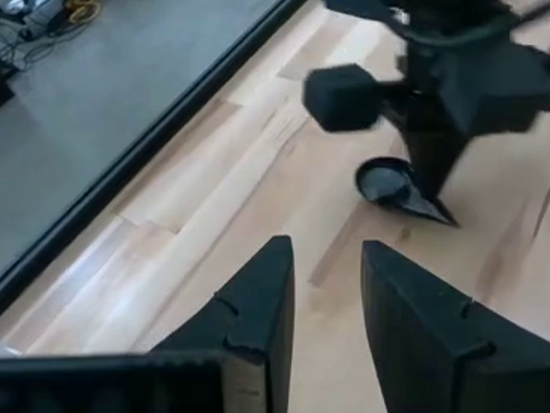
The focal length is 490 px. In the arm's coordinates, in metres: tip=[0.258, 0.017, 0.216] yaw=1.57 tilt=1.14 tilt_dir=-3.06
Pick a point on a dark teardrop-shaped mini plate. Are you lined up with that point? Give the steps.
Dark teardrop-shaped mini plate: pixel (386, 183)
Going straight down, the gripper lands: below the picture
Offset right in the picture ≈ 0.034 m
Offset up in the picture ≈ 0.208 m
Picture right, in the arm's axes = (cos(yaw), sin(yaw)) = (cos(1.57), sin(1.57)) = (0.001, 1.000)
Picture up, in the arm's axes = (-sin(yaw), cos(yaw)) = (-1.000, 0.001)
Move = offset right × picture right + offset up × picture up = 0.034 × (0.001, 1.000) + 0.208 × (-1.000, 0.001) = (-0.208, 0.034) m
New position = tip + move = (0.258, 0.017) + (-0.208, 0.034) = (0.050, 0.051) m
Distance to move = √((-0.208)² + 0.034²) = 0.211 m
Lined up (within 0.02 m)? 0.211 ≥ 0.02, so no
